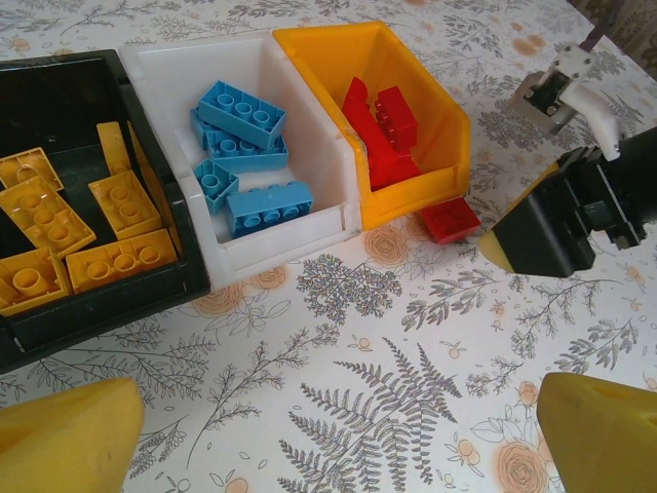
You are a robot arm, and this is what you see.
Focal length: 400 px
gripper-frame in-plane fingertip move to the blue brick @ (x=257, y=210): left 0.058 m, then down 0.032 m
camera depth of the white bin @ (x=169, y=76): 0.308 m
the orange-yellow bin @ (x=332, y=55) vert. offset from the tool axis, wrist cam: up 0.070 m
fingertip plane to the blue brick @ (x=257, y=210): 0.208 m
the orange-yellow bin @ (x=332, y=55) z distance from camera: 0.374 m
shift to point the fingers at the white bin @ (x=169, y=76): left 0.129 m, then up 0.056 m
